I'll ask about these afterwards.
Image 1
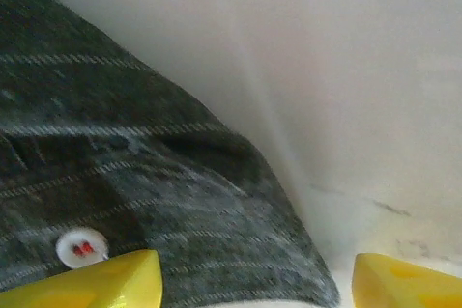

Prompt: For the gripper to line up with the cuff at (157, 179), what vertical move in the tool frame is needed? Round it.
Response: 3 centimetres up.

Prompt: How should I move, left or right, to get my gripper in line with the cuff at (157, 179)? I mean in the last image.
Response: Left.

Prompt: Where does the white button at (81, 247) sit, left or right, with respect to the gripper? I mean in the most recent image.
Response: Left.

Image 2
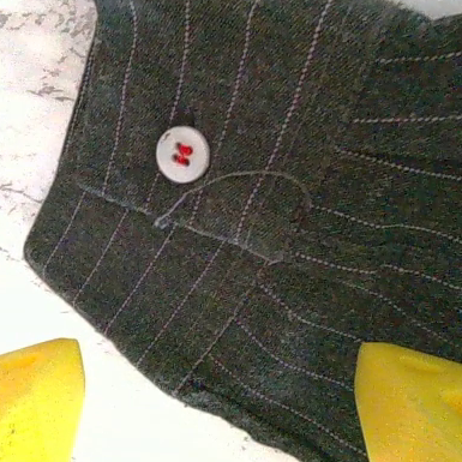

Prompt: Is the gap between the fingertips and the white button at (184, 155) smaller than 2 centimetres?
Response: No.

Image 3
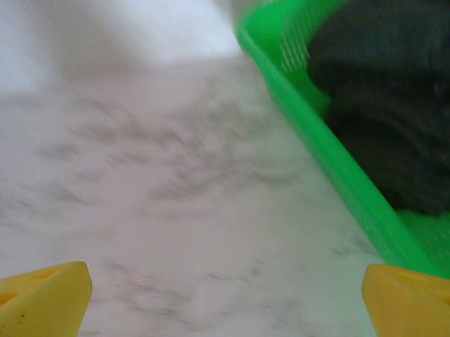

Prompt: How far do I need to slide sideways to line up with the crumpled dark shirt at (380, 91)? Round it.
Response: 14 centimetres to the right.

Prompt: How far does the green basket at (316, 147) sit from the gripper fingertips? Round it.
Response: 13 centimetres.

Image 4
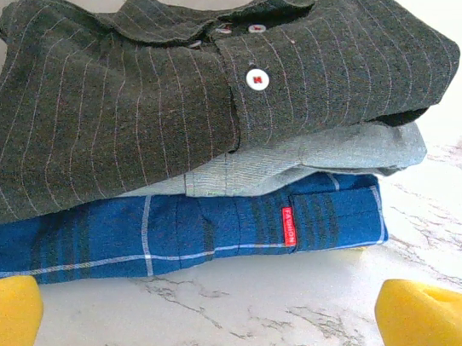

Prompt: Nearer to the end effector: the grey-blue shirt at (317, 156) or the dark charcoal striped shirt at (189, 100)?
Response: The dark charcoal striped shirt.

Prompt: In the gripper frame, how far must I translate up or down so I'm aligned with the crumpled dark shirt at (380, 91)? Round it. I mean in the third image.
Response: 3 centimetres up.

